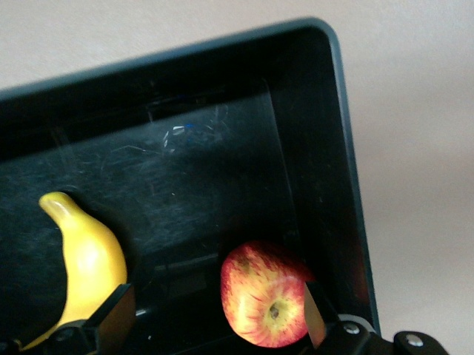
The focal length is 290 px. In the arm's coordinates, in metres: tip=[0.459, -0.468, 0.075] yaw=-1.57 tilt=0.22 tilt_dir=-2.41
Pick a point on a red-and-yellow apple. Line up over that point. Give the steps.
Red-and-yellow apple: at (266, 302)
Where the gripper would land: (212, 231)
Gap right in the image ≈ 0.030 m
Gap up in the image ≈ -0.023 m
Image right, in the arm's axes = (cos(yaw), sin(yaw)) = (cos(-1.57), sin(-1.57)) = (0.001, -1.000)
Image up, in the arm's axes = (-sin(yaw), cos(yaw)) = (1.000, 0.001)
Move = gap right × image right + gap up × image up = 0.030 × (0.001, -1.000) + (-0.023) × (1.000, 0.001) = (-0.023, -0.030) m
Goal = tip + move = (0.459, -0.468) + (-0.023, -0.030) = (0.436, -0.498) m
Length of the move = √((-0.023)² + (-0.030)²) = 0.038 m
Already lined up (within 0.02 m)? 0.038 ≥ 0.02, so no
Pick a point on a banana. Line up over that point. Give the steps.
Banana: at (83, 267)
Where the gripper would land: (212, 231)
Gap right in the image ≈ -0.092 m
Gap up in the image ≈ -0.004 m
Image right, in the arm's axes = (cos(yaw), sin(yaw)) = (cos(-1.57), sin(-1.57)) = (0.001, -1.000)
Image up, in the arm's axes = (-sin(yaw), cos(yaw)) = (1.000, 0.001)
Move = gap right × image right + gap up × image up = -0.092 × (0.001, -1.000) + (-0.004) × (1.000, 0.001) = (-0.004, 0.092) m
Goal = tip + move = (0.459, -0.468) + (-0.004, 0.092) = (0.455, -0.376) m
Length of the move = √((-0.004)² + 0.092²) = 0.092 m
Already lined up (within 0.02 m)? 0.092 ≥ 0.02, so no
